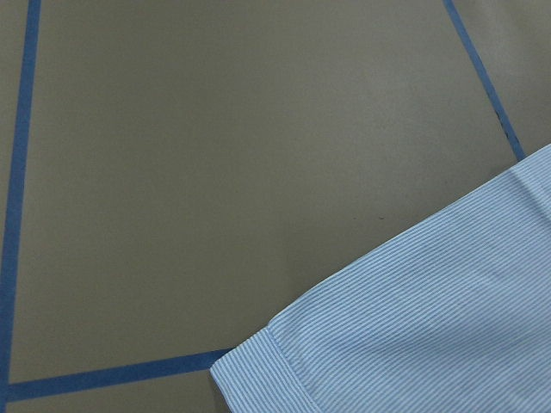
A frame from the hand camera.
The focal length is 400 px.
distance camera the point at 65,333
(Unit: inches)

Roughly 9.6 inches.

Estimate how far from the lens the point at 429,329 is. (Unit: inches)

Roughly 10.6 inches.

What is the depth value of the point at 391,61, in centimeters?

Roughly 37.3 centimeters.

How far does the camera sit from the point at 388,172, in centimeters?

Roughly 32.3 centimeters.

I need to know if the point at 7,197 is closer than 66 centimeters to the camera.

Yes.

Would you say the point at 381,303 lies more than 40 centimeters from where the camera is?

No.

